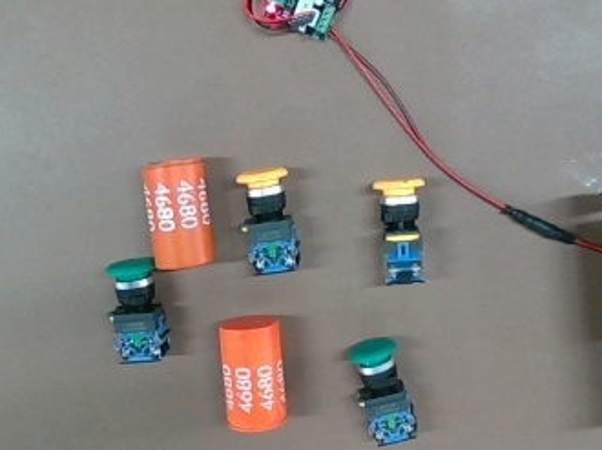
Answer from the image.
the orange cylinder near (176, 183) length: 8 centimetres
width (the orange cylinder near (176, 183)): 5 centimetres
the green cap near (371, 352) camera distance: 54 centimetres
